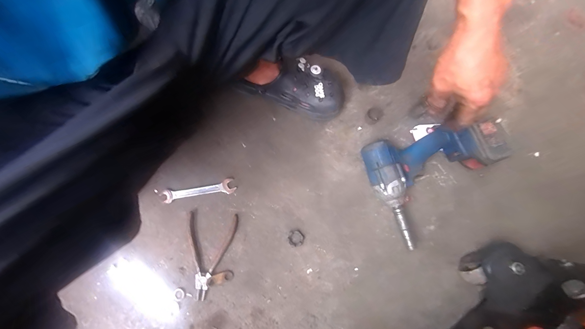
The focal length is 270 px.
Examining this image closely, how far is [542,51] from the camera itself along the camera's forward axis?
0.581 m

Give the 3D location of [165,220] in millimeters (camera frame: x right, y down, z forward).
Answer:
(-247, 109, 517)

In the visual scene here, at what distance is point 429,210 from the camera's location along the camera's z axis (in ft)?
1.688

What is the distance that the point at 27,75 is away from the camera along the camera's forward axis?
0.201 meters

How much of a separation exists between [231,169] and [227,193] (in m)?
0.049

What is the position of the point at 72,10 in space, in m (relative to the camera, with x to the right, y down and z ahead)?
(-0.149, -0.104, 0.180)

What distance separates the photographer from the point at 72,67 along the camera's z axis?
21.3 cm

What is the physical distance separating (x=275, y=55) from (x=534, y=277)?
1.602 feet

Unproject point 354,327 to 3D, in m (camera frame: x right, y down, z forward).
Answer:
(0.110, 0.290, 0.473)

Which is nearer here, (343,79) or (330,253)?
(330,253)

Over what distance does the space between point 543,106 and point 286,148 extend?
0.528 metres

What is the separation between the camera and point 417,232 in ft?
1.686

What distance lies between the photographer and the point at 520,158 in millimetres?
538

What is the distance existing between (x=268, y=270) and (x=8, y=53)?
441 mm

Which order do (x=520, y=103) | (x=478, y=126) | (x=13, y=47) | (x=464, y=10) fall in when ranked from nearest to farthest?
(x=13, y=47), (x=464, y=10), (x=478, y=126), (x=520, y=103)

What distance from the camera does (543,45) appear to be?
0.575 m

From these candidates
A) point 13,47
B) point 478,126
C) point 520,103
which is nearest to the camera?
point 13,47

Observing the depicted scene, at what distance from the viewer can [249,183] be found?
52.6 centimetres

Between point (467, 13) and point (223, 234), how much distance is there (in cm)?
48.3

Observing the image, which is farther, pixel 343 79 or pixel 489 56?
pixel 343 79

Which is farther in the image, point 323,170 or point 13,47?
point 323,170

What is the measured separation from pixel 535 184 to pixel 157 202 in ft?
2.462

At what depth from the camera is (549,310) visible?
36.8 centimetres
